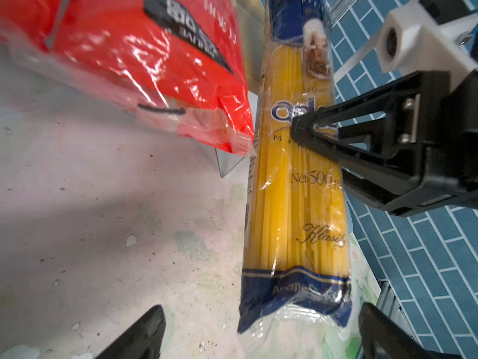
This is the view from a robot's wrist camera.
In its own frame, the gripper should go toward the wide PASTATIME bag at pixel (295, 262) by 1.9 cm to the right and 0.2 cm up.
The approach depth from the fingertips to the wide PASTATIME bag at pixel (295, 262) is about 2.4 cm.
